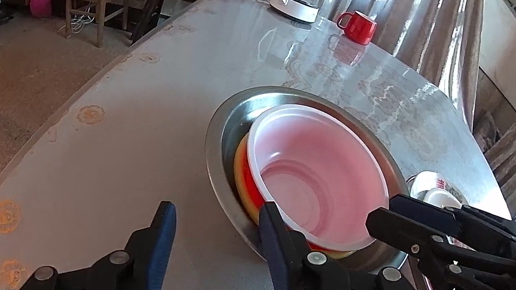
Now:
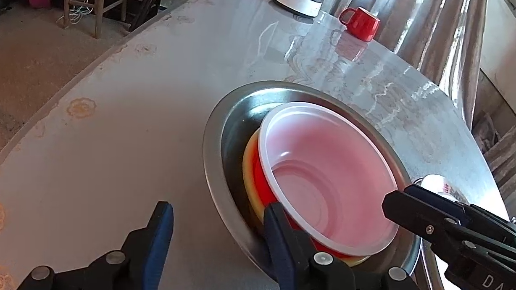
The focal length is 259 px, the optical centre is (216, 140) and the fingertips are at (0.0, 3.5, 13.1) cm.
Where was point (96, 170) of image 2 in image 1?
[105, 171]
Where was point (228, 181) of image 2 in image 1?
[227, 178]
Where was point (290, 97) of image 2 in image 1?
[285, 100]
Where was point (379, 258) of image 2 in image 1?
[369, 252]
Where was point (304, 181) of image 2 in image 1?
[296, 179]
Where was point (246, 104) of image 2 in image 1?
[243, 108]
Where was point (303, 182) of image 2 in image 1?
[295, 180]
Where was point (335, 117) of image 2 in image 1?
[328, 119]
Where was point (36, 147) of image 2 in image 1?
[49, 151]
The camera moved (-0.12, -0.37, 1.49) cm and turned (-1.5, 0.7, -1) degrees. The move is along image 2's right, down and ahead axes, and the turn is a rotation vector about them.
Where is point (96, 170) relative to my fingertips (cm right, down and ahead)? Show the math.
In image 1: (105, 171)
Lens distortion: too large to triangulate
Depth by eye ≈ 16.8 cm
Right of the camera ≈ -8.5 cm
Down from the camera ≈ 2.1 cm
Offset = (right, down, depth) − fingertips = (-8.5, 2.1, 16.8) − (0.0, 3.5, 13.1) = (-8.5, -1.4, 3.7) cm
Is that point where the fingertips would close? no
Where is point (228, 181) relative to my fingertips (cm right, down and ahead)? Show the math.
In image 1: (227, 178)
Lens distortion: small
With the camera's turn undone = (227, 178) rotated by (1.5, -0.7, 1) degrees = (223, 171)
Shift in y = 171 − 181 = -10 px
Pixels from centre = 171 − 140 = 31 px
Depth = (focal length × move down − pixels from centre × move ahead) / shift = (259 × (-0.37) − 31 × 1.49) / (-10) = (-95.83 − 46.19) / (-10) = -142.02 / (-10) = 14.2 cm
Right of the camera = (x − centre x) × depth / focal length = (228 − 216) × 14.2 / 259 = 0.7 cm
Down from the camera = (y − centre y) × depth / focal length = (181 − 140) × 14.2 / 259 = 2.2 cm
Offset = (right, down, depth) − fingertips = (0.7, 2.2, 14.2) − (0.0, 3.5, 13.1) = (0.7, -1.3, 1.1) cm
Is that point where the fingertips would close? maybe
